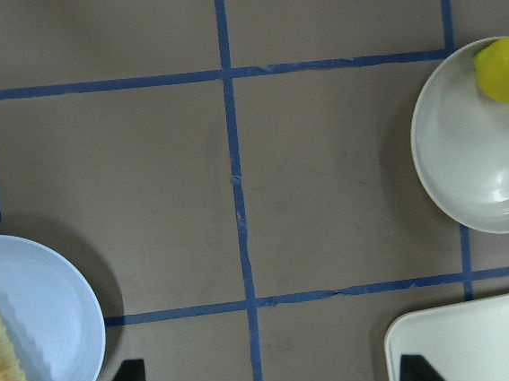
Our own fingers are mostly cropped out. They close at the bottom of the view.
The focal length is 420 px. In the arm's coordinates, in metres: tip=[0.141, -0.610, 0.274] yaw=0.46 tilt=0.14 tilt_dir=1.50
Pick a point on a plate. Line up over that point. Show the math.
Plate: at (46, 304)
Going straight down, the gripper lands at: (233, 273)
Error right in the picture ≈ -0.192 m
Error up in the picture ≈ -0.024 m
Picture right, in the arm's axes = (cos(yaw), sin(yaw)) = (cos(0.46), sin(0.46)) = (0.896, 0.444)
Picture up, in the arm's axes = (-sin(yaw), cos(yaw)) = (-0.444, 0.896)
Move = error right × picture right + error up × picture up = -0.192 × (0.896, 0.444) + (-0.024) × (-0.444, 0.896) = (-0.161, -0.107) m
Goal = tip + move = (0.141, -0.610) + (-0.161, -0.107) = (-0.020, -0.717) m
Length of the move = √((-0.161)² + (-0.107)²) = 0.193 m
Lined up before the move (within 0.02 m)? 0.193 ≥ 0.02, so no
